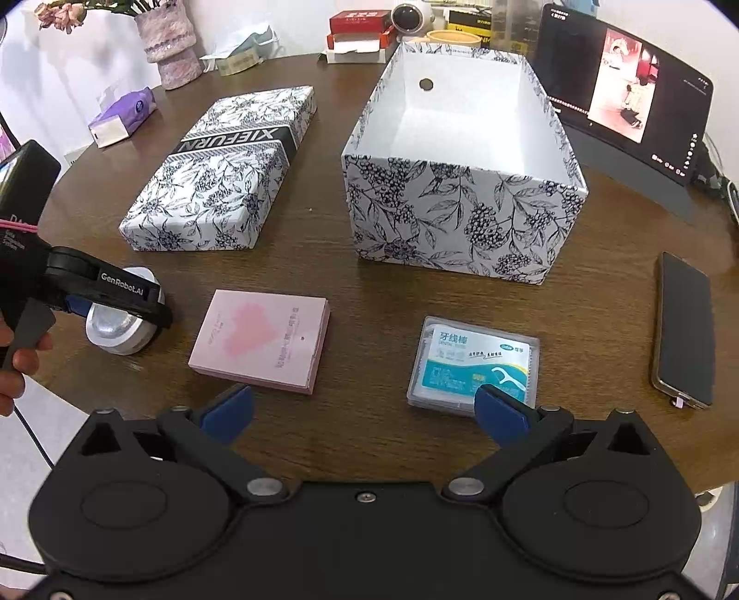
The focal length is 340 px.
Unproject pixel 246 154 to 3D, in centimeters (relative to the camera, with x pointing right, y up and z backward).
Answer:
(-12.3, 15.4, -31.8)

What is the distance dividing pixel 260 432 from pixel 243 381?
3.8 cm

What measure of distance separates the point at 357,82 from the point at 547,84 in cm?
29.7

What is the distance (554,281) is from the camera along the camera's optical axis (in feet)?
0.832

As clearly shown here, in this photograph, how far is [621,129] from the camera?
340 mm

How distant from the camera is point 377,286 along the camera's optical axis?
0.863 ft

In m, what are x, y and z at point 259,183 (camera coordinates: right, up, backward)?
(-0.098, 0.110, -0.293)

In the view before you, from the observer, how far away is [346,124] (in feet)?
1.307

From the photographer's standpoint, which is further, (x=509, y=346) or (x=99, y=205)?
(x=99, y=205)

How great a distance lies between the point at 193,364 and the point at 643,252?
41.8cm

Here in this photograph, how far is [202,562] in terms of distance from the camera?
0.036 metres

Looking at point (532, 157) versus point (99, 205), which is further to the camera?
point (99, 205)

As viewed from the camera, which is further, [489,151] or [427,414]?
[489,151]

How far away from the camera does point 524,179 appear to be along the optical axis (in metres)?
0.175

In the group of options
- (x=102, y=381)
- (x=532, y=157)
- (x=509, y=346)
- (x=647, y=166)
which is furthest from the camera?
(x=647, y=166)

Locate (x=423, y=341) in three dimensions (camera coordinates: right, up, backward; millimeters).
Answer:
(36, -24, -215)

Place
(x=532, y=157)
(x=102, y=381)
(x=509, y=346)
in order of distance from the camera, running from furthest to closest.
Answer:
1. (x=532, y=157)
2. (x=102, y=381)
3. (x=509, y=346)

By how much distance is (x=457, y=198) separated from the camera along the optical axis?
7.89 inches

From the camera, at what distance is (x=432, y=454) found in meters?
0.195

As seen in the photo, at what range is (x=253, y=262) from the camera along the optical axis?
287 millimetres

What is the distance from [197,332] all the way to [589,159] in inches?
18.81

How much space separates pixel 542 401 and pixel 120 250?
17.08 inches

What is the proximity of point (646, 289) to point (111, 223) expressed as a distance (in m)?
0.608
